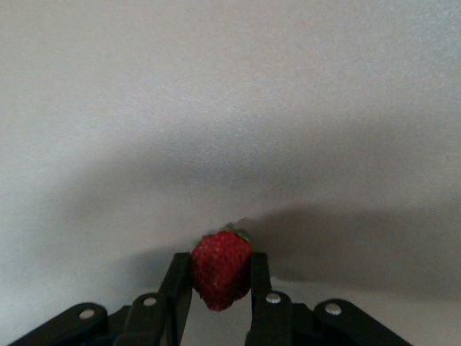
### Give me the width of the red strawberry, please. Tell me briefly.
Around 2.5cm, I'd say.

